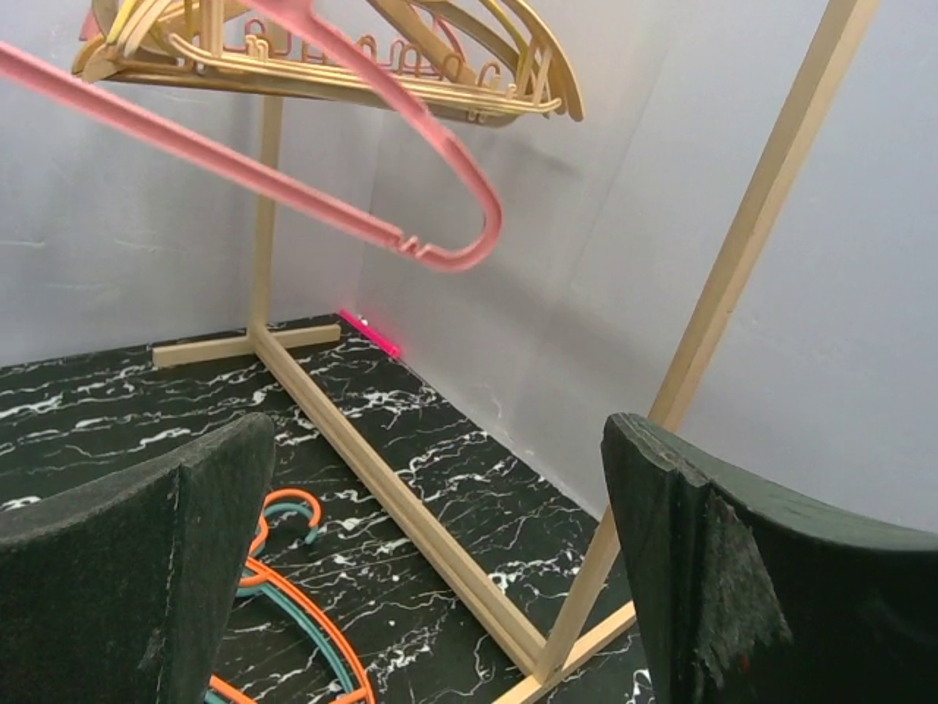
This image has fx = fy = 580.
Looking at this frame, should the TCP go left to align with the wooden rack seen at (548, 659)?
No.
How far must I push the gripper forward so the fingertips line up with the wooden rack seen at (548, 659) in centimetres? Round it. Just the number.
2
